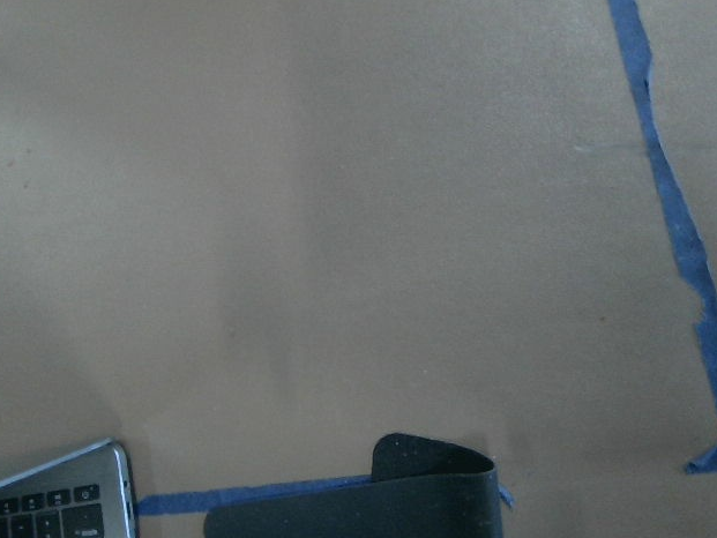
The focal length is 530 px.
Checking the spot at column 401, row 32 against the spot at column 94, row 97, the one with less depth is the spot at column 401, row 32.
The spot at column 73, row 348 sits 291 mm from the camera.
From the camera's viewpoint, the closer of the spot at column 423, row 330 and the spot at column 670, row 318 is the spot at column 670, row 318.
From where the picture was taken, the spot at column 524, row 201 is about 215 mm away.
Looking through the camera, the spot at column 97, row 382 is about 282 mm away.
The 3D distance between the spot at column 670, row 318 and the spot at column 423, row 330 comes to 91 mm.
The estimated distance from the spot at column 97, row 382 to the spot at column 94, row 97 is 161 mm.
